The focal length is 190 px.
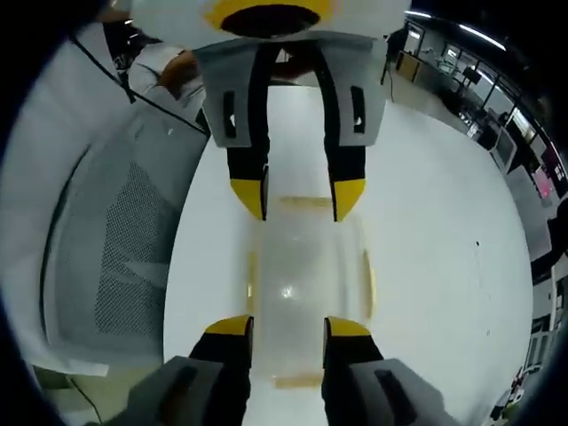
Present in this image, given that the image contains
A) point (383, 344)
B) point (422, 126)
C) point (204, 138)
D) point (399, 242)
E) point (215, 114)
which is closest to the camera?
point (215, 114)

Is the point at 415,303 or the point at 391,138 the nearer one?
the point at 415,303

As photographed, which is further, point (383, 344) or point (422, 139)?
point (422, 139)

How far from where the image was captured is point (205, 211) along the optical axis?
26.5cm

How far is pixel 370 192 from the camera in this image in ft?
0.928

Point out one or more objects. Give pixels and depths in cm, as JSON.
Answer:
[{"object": "container", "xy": [306, 284], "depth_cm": 22.3}]

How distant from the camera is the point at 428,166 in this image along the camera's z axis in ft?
1.053

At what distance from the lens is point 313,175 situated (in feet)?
0.963

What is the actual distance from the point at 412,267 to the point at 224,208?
296mm

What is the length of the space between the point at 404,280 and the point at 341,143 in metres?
0.228

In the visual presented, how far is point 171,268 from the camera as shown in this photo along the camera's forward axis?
0.228 m

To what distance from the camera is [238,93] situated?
77 millimetres

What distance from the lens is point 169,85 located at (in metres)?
0.530

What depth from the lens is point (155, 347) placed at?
0.582 feet

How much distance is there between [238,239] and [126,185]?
19.9 cm

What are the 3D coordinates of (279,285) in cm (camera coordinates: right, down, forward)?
(-0.8, 7.3, 22.3)

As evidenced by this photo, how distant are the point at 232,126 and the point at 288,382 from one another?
10.32 inches

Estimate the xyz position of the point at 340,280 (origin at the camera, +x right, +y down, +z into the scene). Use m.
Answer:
(0.070, 0.069, 0.225)
